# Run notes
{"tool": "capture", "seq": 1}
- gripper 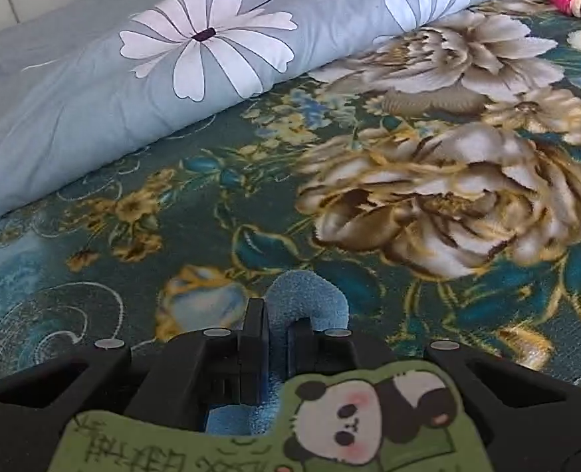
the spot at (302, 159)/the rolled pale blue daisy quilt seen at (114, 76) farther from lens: rolled pale blue daisy quilt seen at (114, 76)
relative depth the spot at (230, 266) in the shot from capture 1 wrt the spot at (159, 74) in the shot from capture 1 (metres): -0.130
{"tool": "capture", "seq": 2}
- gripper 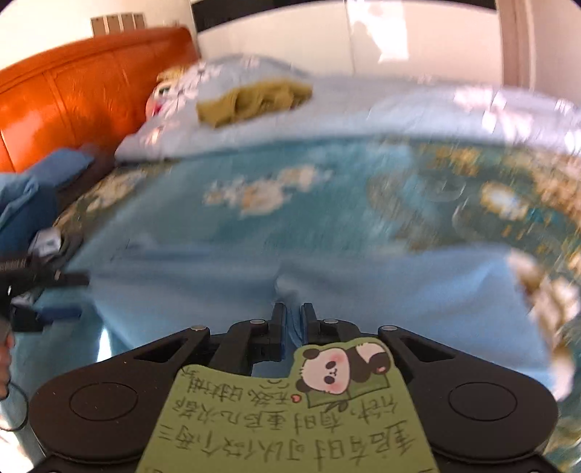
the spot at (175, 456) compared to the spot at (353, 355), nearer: spot at (175, 456)
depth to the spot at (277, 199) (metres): 0.397
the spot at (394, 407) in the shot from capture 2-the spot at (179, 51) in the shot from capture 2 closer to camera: spot at (394, 407) in the shot from capture 2
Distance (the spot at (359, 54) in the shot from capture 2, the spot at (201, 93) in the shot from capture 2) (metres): 1.085
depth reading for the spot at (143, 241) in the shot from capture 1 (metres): 0.382
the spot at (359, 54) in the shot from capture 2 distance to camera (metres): 1.359
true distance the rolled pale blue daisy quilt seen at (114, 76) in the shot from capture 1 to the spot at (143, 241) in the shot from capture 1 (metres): 0.213
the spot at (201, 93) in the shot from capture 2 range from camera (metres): 0.880
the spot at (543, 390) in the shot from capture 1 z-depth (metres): 0.069
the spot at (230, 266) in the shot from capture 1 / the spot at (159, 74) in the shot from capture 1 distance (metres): 0.242
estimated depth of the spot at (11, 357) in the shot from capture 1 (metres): 0.319
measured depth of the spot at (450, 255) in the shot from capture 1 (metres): 0.294
